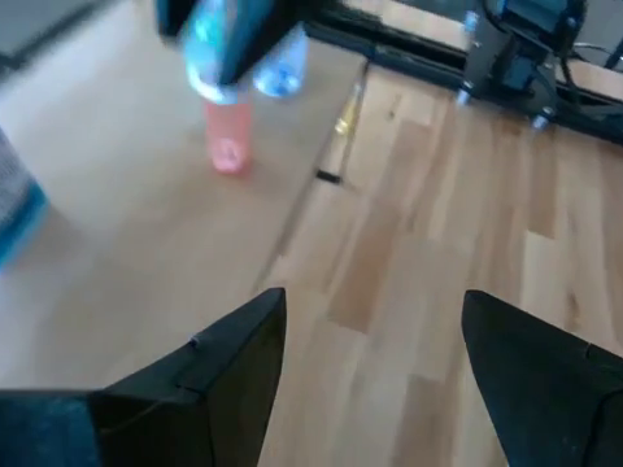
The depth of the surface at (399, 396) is thirteen inches.
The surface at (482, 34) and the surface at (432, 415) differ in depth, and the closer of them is the surface at (432, 415).
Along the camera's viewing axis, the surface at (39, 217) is nine inches out.
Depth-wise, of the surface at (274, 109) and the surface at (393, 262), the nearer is the surface at (274, 109).
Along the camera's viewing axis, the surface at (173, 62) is twelve inches out.
